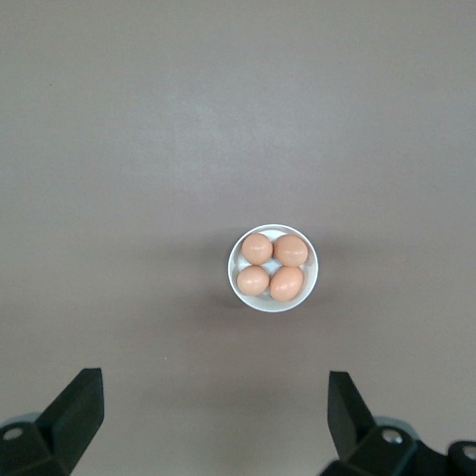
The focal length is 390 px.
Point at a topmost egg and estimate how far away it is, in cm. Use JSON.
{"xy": [256, 245], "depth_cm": 50.1}
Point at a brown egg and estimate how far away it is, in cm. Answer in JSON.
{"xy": [287, 282], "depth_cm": 51.0}
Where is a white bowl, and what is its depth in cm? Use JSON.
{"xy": [265, 302], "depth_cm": 52.8}
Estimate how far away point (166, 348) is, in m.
0.574
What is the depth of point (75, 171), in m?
0.535
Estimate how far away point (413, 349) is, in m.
0.579
